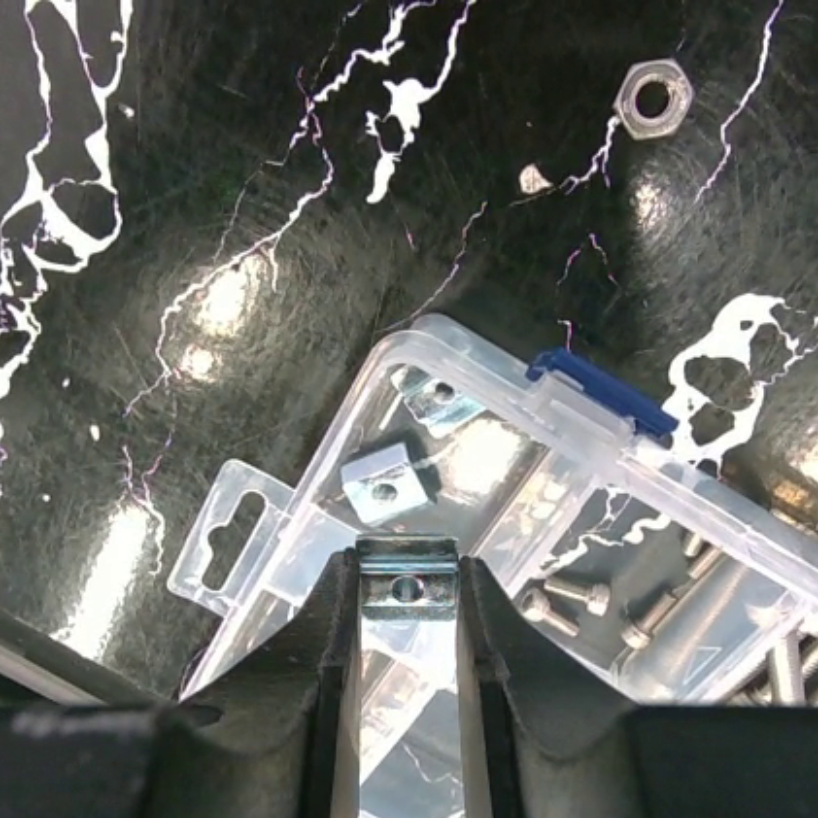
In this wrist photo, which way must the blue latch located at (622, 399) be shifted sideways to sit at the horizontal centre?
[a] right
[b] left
[b]

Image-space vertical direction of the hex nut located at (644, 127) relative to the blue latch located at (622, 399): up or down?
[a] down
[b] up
[b]

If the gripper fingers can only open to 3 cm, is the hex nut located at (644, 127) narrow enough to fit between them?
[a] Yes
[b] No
[a]

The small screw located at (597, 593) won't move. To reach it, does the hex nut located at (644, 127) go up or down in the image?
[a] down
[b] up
[a]

